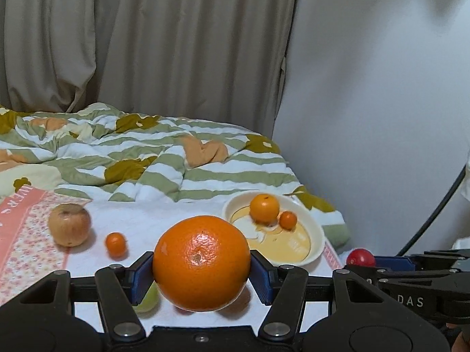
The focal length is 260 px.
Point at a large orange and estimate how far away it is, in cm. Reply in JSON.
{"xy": [201, 258], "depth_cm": 12.4}
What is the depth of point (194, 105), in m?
1.499
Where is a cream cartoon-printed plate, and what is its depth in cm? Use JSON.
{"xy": [299, 246], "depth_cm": 44.6}
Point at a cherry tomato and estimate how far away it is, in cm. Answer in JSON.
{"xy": [359, 257], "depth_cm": 19.5}
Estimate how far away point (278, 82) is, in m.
1.346
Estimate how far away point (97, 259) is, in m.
0.359
